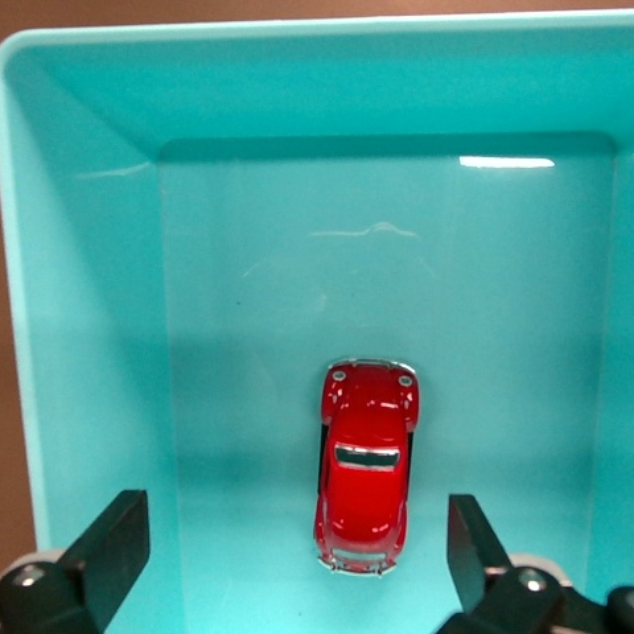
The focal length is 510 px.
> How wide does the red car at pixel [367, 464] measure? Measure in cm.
Around 4.0 cm, I'd say.
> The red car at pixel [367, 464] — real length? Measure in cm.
It measures roughly 10.1 cm.
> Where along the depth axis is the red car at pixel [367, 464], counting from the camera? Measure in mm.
That's 225 mm.
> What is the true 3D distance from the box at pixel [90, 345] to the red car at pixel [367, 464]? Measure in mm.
Looks like 128 mm.
